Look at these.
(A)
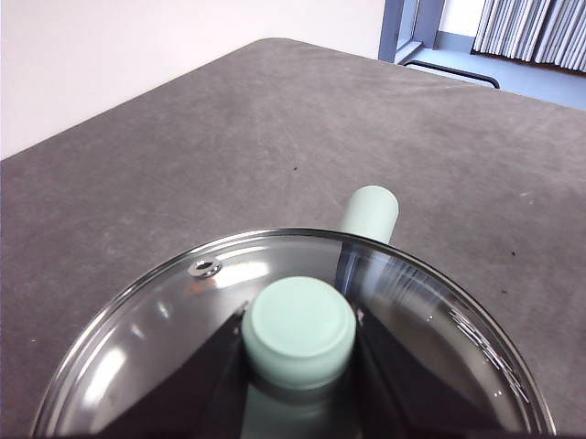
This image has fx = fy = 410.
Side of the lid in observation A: left.
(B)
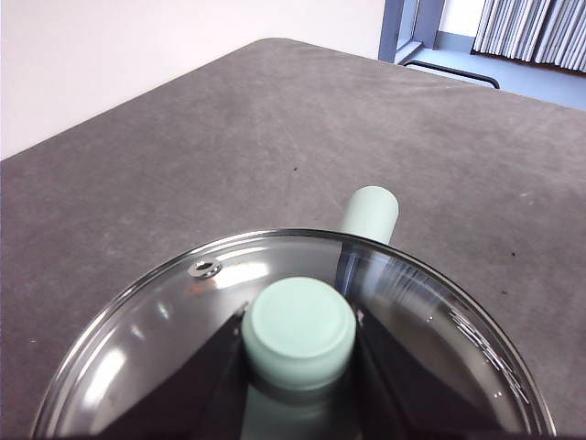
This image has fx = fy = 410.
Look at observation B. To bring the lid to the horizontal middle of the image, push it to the right.
